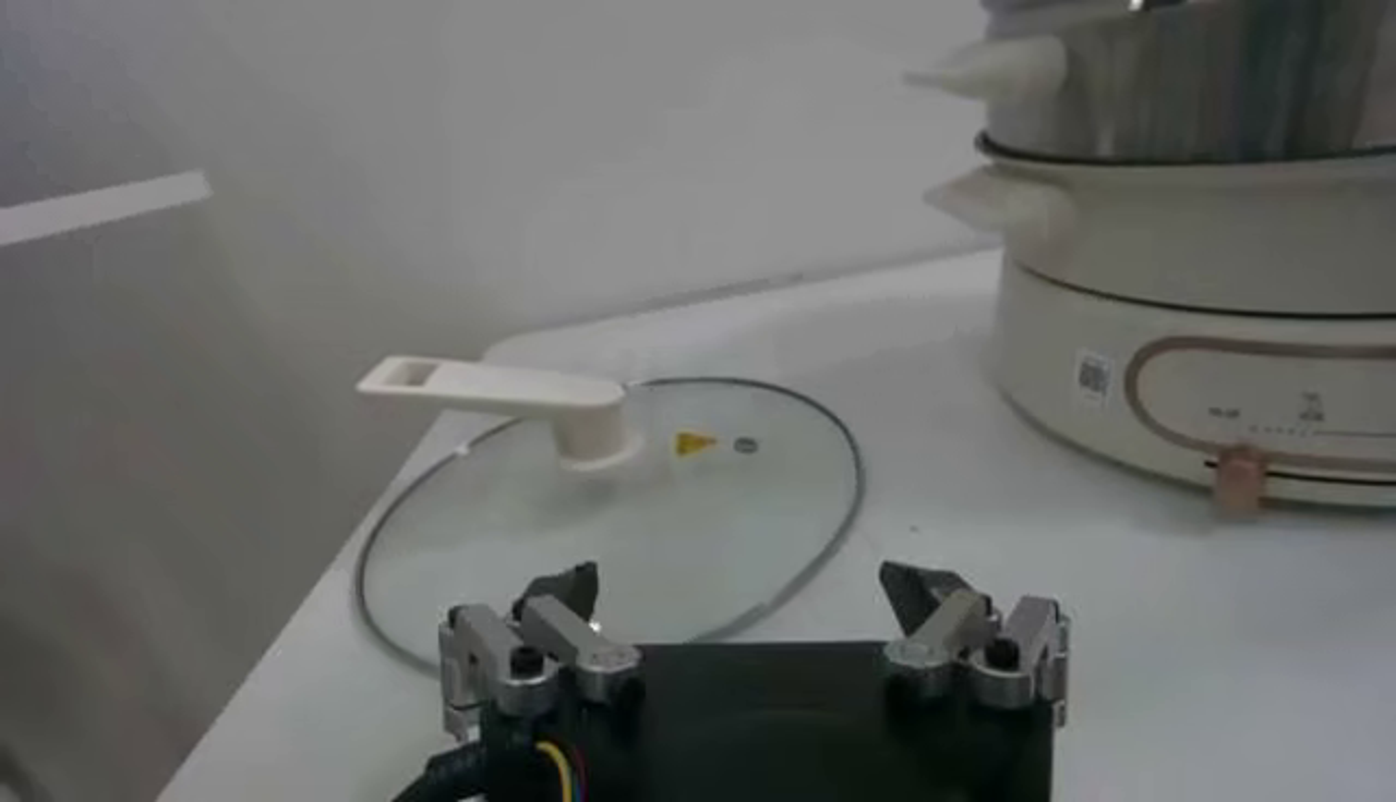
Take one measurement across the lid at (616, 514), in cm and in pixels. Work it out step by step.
Physical span ≈ 28.0 cm
Edge pixels: (376, 534), (860, 495)
Apparent span = √((860 - 376)² + (534 - 495)²) = 486 px
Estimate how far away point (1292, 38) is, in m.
0.226
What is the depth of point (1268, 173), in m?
0.239
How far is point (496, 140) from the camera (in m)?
0.653
